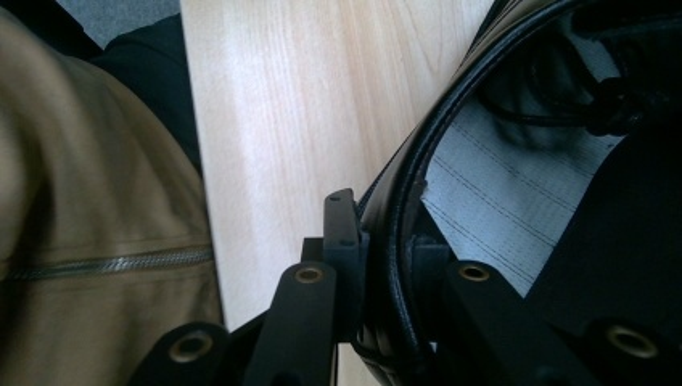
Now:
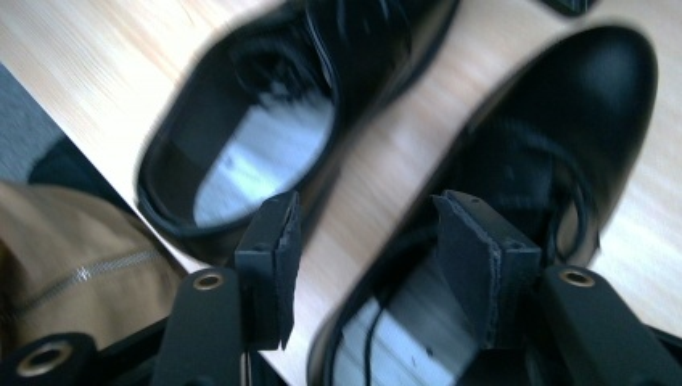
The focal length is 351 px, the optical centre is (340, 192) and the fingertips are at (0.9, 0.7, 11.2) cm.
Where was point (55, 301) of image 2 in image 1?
[74, 285]
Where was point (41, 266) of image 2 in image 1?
[74, 228]
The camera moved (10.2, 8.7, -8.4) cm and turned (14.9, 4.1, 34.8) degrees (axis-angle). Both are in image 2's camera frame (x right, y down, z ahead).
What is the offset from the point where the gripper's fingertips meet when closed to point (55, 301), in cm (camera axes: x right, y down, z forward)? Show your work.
Match in image 1: (74, 285)
Lens distortion: small
With the camera's turn undone = (74, 285) rotated by (-14.9, -4.1, -34.8) degrees = (138, 584)
Shift in y = 584 - 301 = 283 px
Pixels from centre = 584 - 192 = 392 px
Depth = (focal length × move down - pixels from centre × move ahead) / shift = (351 × 8.7 - 392 × (-8.4)) / 283 = (3053.7 - (-3292.8)) / 283 = 6346.5 / 283 = 22.4 cm
Right of the camera ≈ -18.4 cm
Down from the camera ≈ 7.0 cm
Offset = (right, down, depth) - fingertips = (-18.4, 7.0, 22.4) - (0.9, 0.7, 11.2) = (-19.3, 6.3, 11.2) cm
Between the fingers? no
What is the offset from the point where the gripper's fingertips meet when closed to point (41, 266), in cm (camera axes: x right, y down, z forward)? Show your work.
Match in image 1: (74, 228)
Lens distortion: small
With the camera's turn undone = (74, 228) rotated by (-14.9, -4.1, -34.8) degrees = (107, 513)
Shift in y = 513 - 266 = 247 px
Pixels from centre = 513 - 192 = 321 px
Depth = (focal length × move down - pixels from centre × move ahead) / shift = (351 × 8.7 - 321 × (-8.4)) / 247 = (3053.7 - (-2696.4)) / 247 = 5750.1 / 247 = 23.3 cm
Right of the camera ≈ -20.1 cm
Down from the camera ≈ 4.9 cm
Offset = (right, down, depth) - fingertips = (-20.1, 4.9, 23.3) - (0.9, 0.7, 11.2) = (-21.0, 4.2, 12.1) cm
Between the fingers? no
